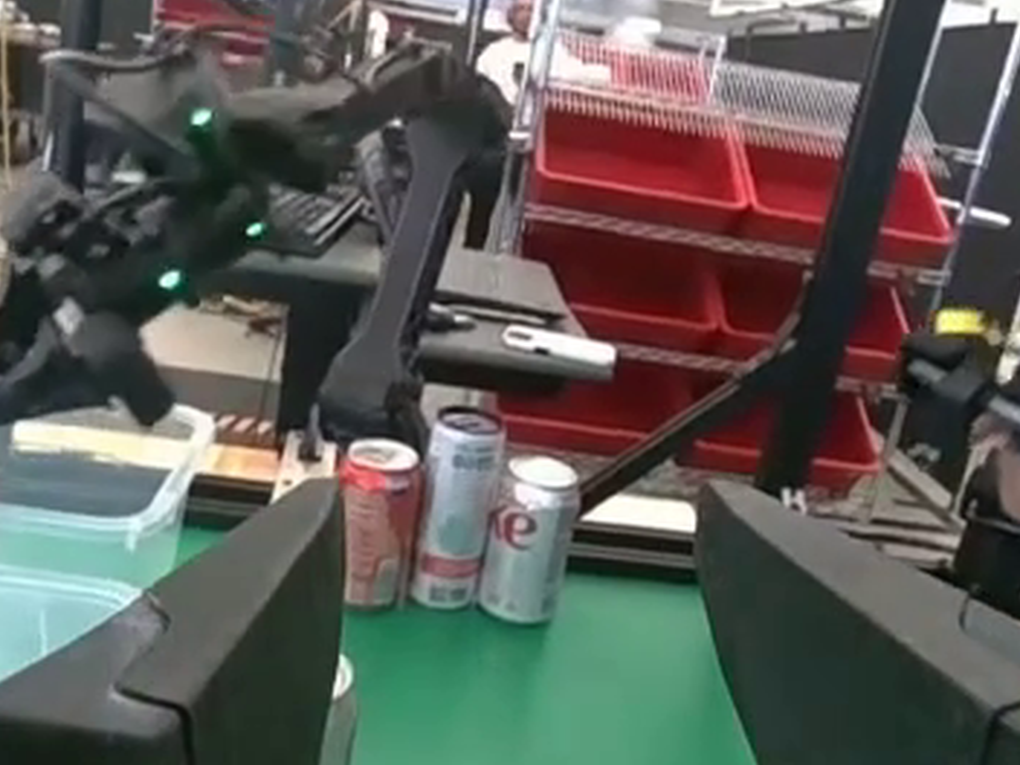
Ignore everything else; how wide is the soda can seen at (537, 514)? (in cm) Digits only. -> 6.2
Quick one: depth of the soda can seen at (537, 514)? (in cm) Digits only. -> 70.4
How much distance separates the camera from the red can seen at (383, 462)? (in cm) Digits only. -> 70.4
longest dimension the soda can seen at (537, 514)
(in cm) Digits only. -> 13.1
